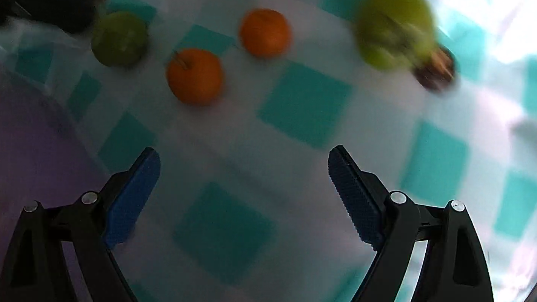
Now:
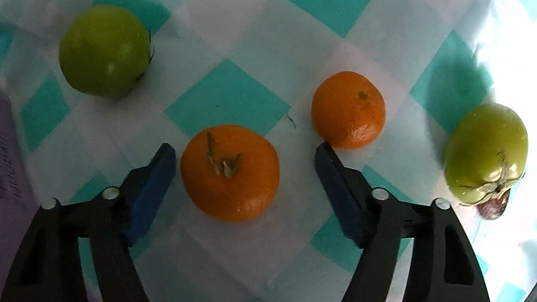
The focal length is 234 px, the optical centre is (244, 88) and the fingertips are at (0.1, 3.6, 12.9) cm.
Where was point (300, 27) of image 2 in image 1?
out of view
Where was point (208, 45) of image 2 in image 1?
[182, 20]
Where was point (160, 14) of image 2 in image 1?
[150, 11]
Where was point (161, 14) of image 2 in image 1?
[151, 11]
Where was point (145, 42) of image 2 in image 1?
[143, 27]
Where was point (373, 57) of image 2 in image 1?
out of view
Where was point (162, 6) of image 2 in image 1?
[149, 6]
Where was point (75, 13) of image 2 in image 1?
[95, 24]
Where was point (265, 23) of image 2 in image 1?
out of view
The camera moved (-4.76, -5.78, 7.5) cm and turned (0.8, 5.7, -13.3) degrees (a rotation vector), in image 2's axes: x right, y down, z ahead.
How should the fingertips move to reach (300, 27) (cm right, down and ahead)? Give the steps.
In image 1: out of view, so can't triangulate
Depth by eye ≈ 15.0 cm
Right of the camera ≈ 3.8 cm
Down from the camera ≈ -4.1 cm
Offset = (right, down, depth) - fingertips = (3.8, -4.1, 15.0) - (0.1, 3.6, 12.9) = (3.7, -7.7, 2.1) cm
Would closing now pinch that exact spot? no
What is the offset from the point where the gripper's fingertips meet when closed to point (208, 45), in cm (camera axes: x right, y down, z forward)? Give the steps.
In image 1: (182, 20)
Lens distortion: too large to triangulate
Depth by eye ≈ 16.6 cm
Right of the camera = (x - centre x) * depth / focal length = (208 - 244) * 16.6 / 234 = -2.6 cm
Down from the camera = (y - centre y) * depth / focal length = (45 - 88) * 16.6 / 234 = -3.1 cm
Offset = (right, down, depth) - fingertips = (-2.6, -3.1, 16.6) - (0.1, 3.6, 12.9) = (-2.7, -6.7, 3.7) cm
Would closing now pinch that exact spot? no
